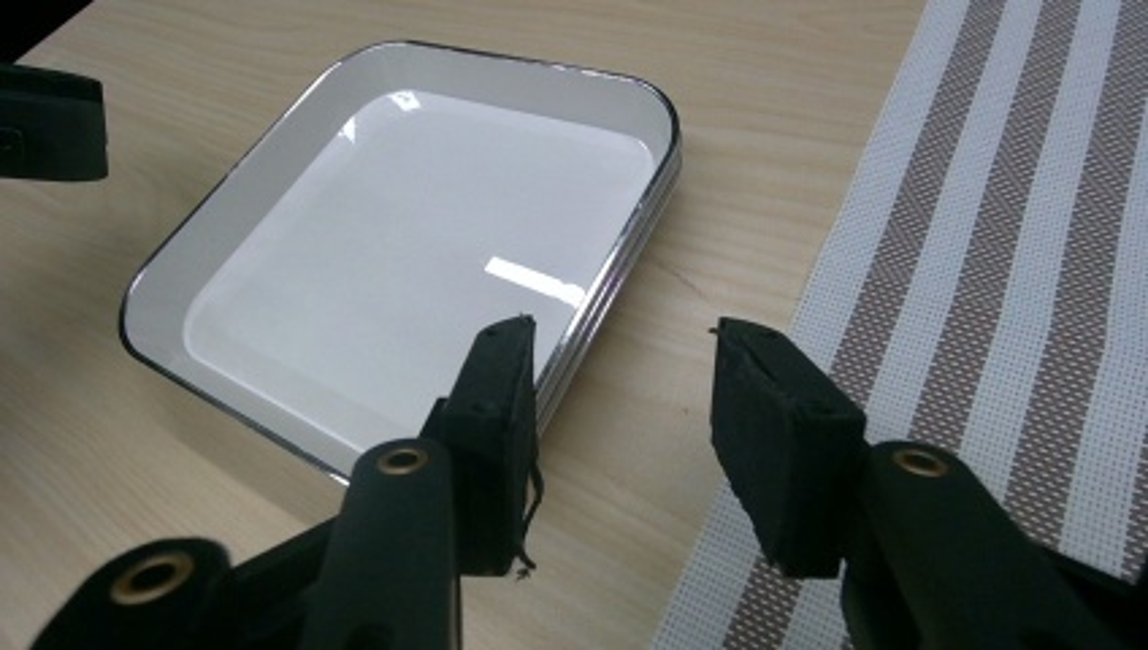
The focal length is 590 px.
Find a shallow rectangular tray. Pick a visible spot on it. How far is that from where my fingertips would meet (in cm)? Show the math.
Where the fingertips would meet: pixel (619, 358), depth ≈ 11.2 cm
Shallow rectangular tray: pixel (437, 207), depth ≈ 22.0 cm
Ahead = object depth − fingertip depth = 22.0 − 11.2 = 10.8 cm
Right of the fingertips ≈ -6.0 cm
Down from the fingertips ≈ -5.0 cm
Total distance = √(ahead² + right² + down²) = √(10.8² + (-6.0)² + (-5.0)²) = 13.3 cm
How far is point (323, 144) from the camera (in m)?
0.24
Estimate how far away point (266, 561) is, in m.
0.06
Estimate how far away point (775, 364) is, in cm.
8.2
